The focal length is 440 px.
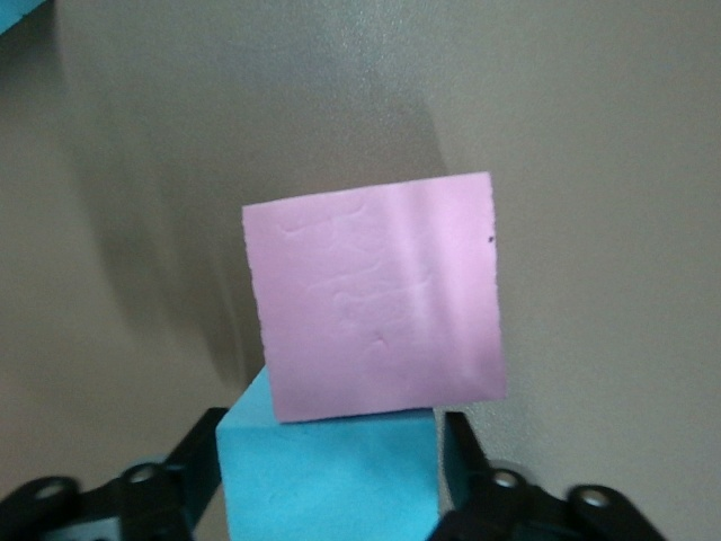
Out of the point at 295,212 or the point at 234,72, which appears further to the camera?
the point at 234,72

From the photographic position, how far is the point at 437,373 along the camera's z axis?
11.4cm

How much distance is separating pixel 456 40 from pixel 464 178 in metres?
0.080

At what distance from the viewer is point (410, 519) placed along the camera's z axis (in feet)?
0.392

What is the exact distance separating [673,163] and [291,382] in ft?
0.514

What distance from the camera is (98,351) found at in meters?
0.182

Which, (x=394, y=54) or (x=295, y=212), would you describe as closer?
(x=295, y=212)

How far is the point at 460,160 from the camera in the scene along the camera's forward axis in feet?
0.535

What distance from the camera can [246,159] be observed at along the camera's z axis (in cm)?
16.7

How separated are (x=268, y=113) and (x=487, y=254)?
10.3cm

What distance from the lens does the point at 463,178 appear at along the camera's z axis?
0.348 ft

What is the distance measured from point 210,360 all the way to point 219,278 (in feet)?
0.113

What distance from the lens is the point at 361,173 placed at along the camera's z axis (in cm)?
16.5

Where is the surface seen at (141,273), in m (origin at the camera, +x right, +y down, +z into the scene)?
(-0.090, -0.001, 0.176)

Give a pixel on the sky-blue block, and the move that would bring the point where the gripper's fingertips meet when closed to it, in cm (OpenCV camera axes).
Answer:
(332, 475), offset (0.2, -0.8, -4.6)

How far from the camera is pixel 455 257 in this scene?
0.357ft

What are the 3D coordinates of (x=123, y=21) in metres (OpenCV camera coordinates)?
(-0.089, -0.094, 0.161)

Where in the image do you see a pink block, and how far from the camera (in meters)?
(377,298), 0.111 meters
